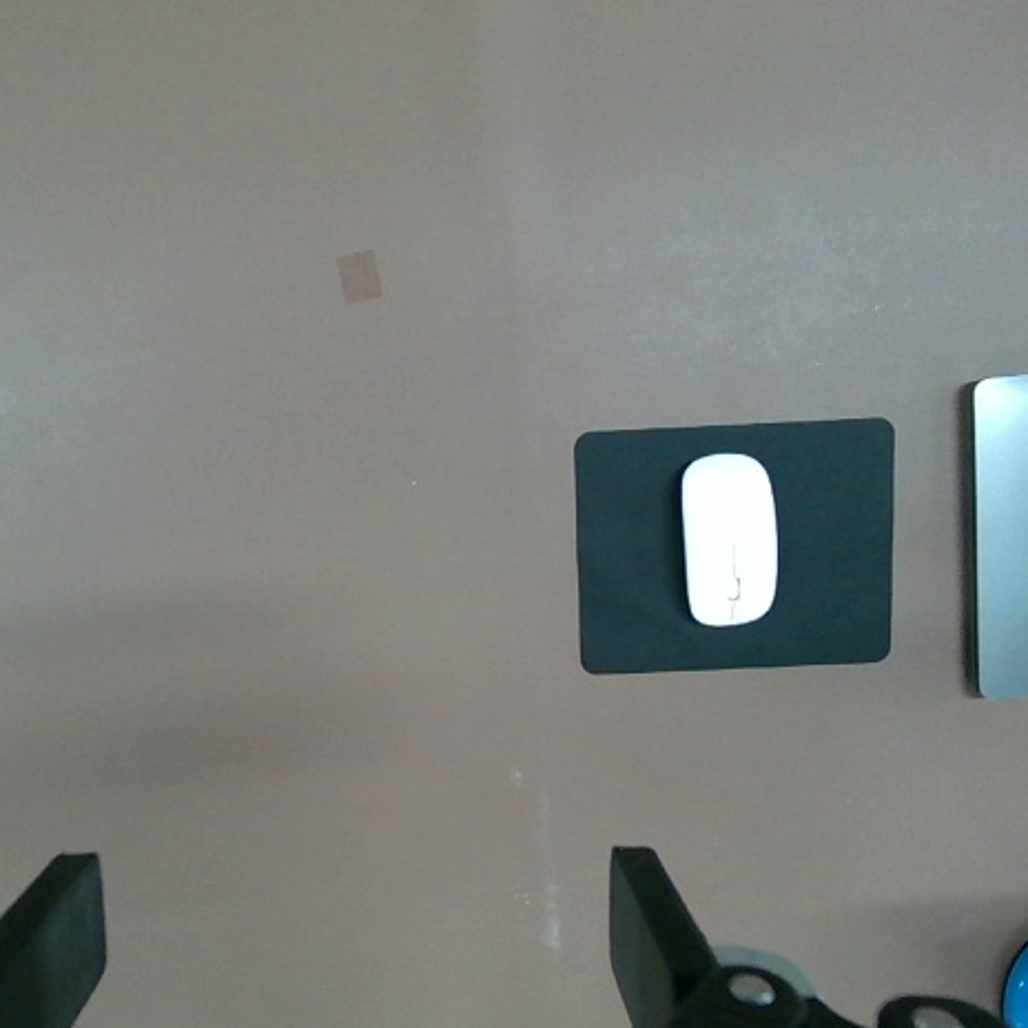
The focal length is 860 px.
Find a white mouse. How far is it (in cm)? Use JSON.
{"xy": [732, 541], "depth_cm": 54.8}
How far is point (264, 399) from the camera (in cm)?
56.3
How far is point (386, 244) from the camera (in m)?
0.547
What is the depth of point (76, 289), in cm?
55.7
